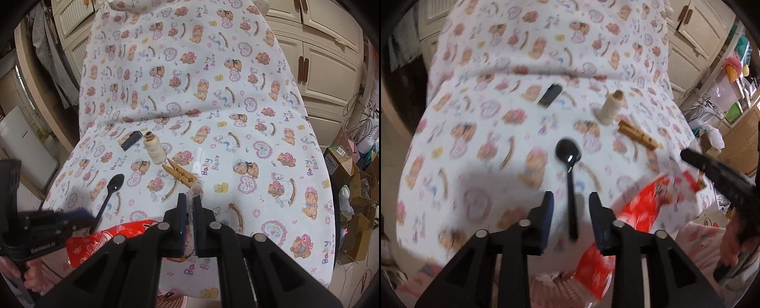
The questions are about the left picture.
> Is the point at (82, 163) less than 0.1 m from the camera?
No
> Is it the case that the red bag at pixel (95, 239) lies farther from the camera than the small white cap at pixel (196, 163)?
No
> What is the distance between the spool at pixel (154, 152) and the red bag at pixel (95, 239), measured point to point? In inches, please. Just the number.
6
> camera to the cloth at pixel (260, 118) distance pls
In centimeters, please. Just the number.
26
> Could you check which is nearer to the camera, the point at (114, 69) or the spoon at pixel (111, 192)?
spoon at pixel (111, 192)
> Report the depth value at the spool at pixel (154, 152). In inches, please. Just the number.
8
